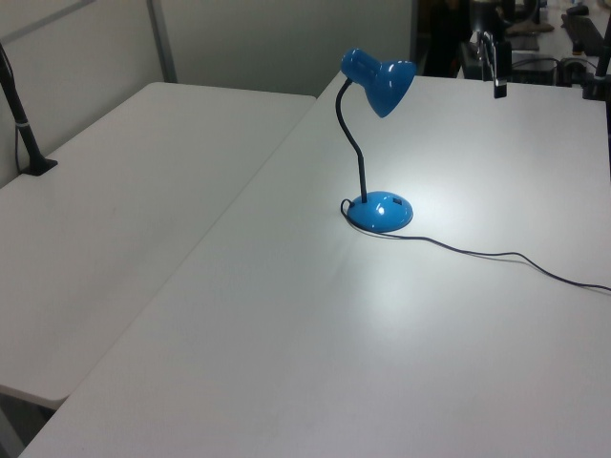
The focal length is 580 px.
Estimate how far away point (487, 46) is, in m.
1.020
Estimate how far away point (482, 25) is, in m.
0.992
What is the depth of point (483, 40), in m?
1.043
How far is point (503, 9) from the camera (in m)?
0.970
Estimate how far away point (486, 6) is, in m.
0.976
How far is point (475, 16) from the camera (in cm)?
99.3
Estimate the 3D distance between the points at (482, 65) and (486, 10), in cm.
14.3
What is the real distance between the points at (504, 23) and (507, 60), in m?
0.063
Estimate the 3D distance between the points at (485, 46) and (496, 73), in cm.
6.3
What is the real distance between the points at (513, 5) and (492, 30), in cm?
5.1
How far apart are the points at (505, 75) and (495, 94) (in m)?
0.050
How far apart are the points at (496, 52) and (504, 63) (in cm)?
2.4
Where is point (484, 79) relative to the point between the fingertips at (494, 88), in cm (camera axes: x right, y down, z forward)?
-0.7, -2.5, 3.4
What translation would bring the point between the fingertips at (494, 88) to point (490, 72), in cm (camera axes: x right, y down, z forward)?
0.1, -3.6, 2.7
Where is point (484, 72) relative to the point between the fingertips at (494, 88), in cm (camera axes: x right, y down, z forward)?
-1.0, -3.7, 2.6
